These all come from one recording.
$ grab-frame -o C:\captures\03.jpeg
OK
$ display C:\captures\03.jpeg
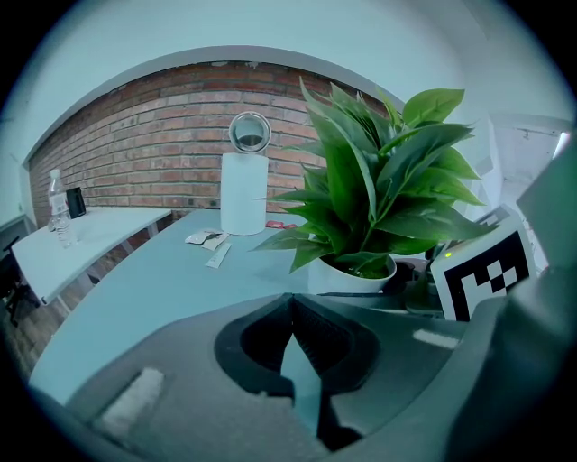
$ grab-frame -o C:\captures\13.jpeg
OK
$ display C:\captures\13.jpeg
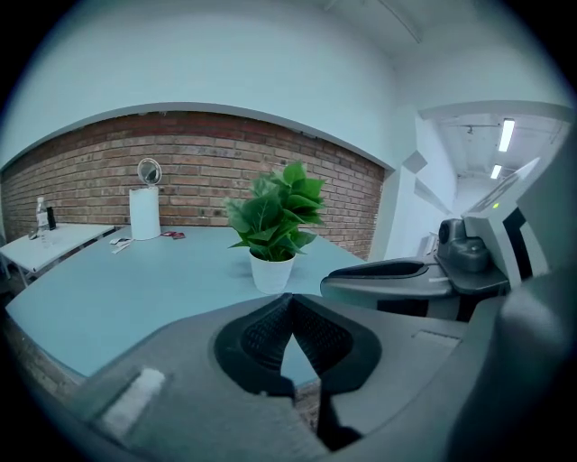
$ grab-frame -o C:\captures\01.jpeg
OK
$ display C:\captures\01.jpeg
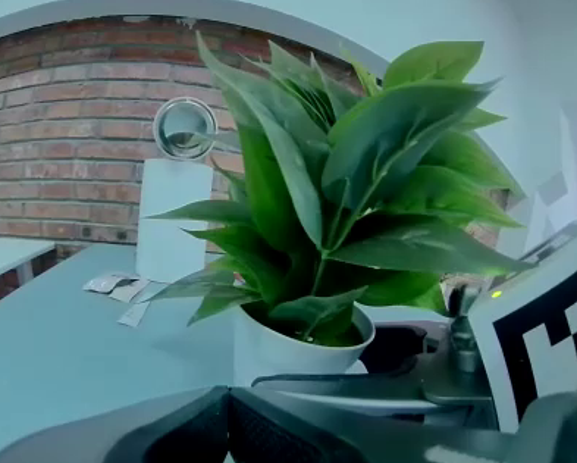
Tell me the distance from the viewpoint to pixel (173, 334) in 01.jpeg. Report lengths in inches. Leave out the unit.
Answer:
8
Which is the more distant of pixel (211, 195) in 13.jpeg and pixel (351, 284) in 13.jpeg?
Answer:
pixel (211, 195) in 13.jpeg
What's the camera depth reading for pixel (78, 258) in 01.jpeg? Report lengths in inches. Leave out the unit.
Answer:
13
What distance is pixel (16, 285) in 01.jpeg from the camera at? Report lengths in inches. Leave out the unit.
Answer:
11
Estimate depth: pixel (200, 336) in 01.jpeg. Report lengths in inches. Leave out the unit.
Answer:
9
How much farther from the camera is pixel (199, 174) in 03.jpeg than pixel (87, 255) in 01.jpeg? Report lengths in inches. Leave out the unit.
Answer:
5
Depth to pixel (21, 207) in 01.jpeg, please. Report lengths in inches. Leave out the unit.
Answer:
14
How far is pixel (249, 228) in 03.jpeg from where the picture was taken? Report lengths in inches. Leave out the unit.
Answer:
14
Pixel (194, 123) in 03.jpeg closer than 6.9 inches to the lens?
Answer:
nope
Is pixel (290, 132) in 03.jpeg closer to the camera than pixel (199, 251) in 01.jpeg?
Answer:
nope
